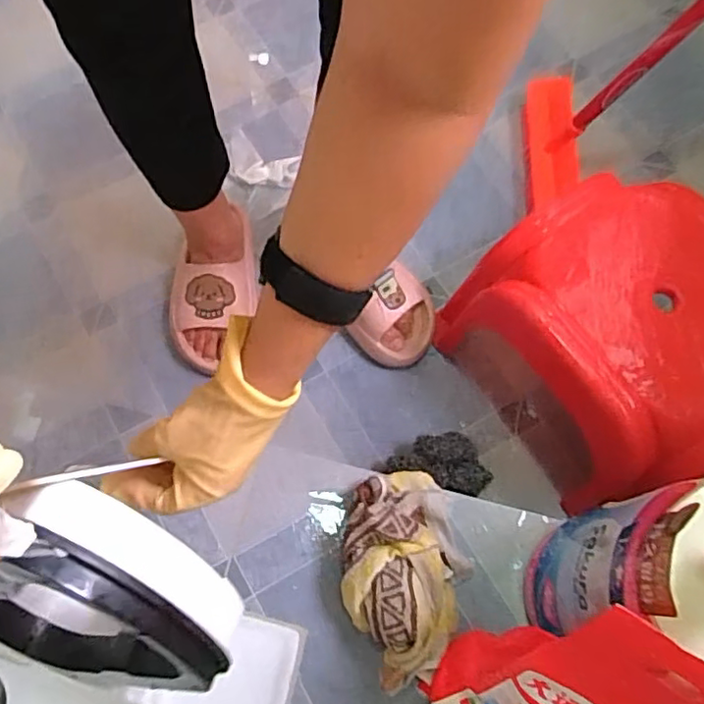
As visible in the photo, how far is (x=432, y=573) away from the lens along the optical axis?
0.564 metres

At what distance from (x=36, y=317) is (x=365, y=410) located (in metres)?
0.488

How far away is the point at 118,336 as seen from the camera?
33.79 inches

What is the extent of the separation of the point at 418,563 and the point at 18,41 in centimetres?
107.9

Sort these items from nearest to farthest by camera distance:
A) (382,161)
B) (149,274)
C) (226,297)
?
1. (382,161)
2. (226,297)
3. (149,274)

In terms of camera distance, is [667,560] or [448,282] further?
[448,282]

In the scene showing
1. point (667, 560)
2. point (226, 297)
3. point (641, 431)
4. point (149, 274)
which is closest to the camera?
point (667, 560)

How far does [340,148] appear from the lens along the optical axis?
30.4cm

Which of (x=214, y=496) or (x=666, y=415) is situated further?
(x=666, y=415)

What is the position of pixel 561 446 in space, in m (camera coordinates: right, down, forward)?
(0.272, 0.126, 0.816)

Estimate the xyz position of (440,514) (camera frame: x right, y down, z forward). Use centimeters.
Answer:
(8.5, 16.0, 59.0)

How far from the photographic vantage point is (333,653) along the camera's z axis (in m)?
0.567

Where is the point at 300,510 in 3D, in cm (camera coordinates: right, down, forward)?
(-5.4, 16.4, 61.9)

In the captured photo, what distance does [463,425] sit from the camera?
2.714ft

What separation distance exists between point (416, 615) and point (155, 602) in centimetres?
25.1

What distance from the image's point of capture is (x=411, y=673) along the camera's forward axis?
0.545m

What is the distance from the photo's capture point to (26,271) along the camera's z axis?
0.882 m

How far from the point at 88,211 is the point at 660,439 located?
0.839m

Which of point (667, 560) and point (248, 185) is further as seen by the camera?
point (248, 185)

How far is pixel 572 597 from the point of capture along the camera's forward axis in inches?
19.33

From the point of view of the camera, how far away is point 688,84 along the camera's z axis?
107.9 centimetres

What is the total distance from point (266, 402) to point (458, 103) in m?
0.200

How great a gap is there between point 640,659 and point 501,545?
0.252m
